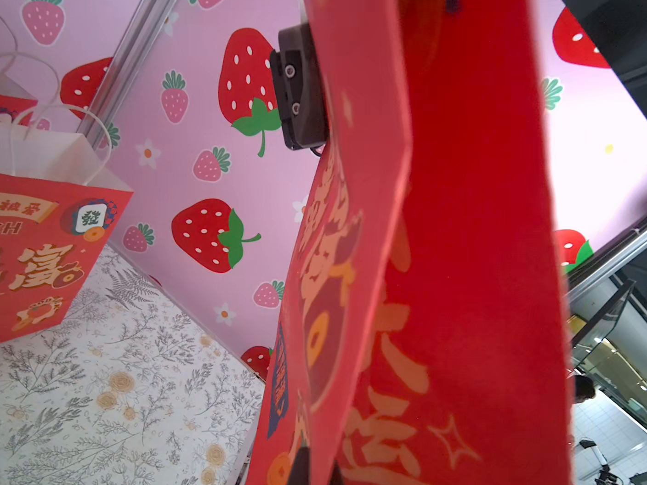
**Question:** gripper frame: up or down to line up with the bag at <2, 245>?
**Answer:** down

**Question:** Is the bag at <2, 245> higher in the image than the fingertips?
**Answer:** yes

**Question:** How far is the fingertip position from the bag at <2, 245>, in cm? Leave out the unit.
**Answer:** 43

